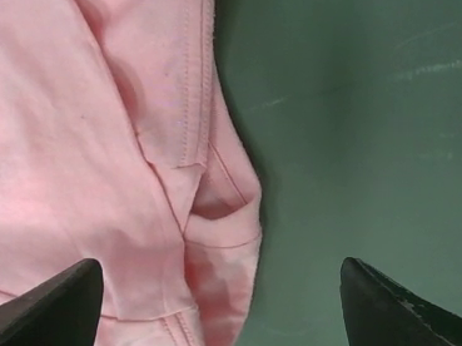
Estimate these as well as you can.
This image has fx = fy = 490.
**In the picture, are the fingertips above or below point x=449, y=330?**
above

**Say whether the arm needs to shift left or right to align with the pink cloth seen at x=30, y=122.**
left

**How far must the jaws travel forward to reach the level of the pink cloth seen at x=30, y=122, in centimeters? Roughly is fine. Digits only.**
8

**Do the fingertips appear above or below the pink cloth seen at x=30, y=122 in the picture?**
below

